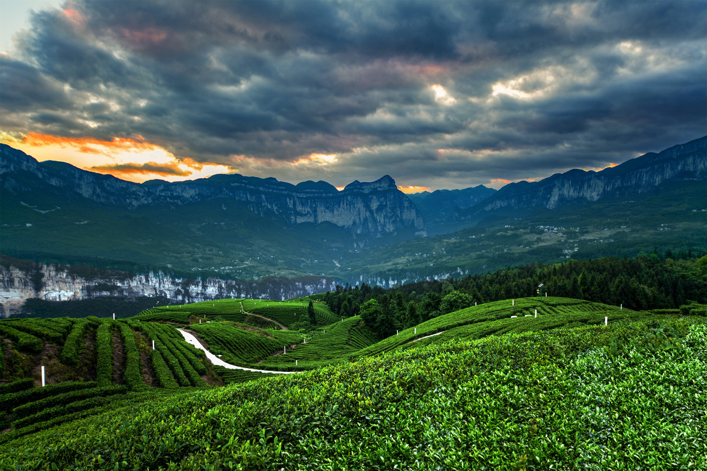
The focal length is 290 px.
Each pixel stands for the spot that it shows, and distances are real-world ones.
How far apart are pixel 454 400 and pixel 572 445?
338cm

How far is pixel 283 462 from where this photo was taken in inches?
317

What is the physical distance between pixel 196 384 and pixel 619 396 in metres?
34.5

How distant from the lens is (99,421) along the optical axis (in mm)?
13883

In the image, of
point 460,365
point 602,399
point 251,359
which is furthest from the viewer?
point 251,359

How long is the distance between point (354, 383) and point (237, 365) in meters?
42.0

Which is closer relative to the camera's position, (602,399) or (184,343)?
(602,399)

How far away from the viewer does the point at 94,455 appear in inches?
339

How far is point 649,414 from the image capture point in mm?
9141

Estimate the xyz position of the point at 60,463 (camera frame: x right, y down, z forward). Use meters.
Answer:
(-8.50, 6.61, 8.41)

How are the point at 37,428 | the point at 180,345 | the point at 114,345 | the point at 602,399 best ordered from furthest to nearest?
the point at 180,345 → the point at 114,345 → the point at 37,428 → the point at 602,399

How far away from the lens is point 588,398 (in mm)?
9969

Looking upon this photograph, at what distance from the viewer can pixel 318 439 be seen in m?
9.02

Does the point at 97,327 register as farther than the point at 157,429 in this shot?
Yes

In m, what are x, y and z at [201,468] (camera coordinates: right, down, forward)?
(-3.95, 6.08, 7.55)

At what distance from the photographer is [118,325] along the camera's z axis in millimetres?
36219

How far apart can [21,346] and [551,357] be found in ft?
121

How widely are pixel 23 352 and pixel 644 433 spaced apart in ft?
125

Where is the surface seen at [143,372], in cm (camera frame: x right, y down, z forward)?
(-2027, 1327, 2797)

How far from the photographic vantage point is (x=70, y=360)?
24.2 metres

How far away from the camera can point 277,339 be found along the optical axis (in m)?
68.0

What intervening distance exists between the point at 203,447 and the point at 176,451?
84 cm
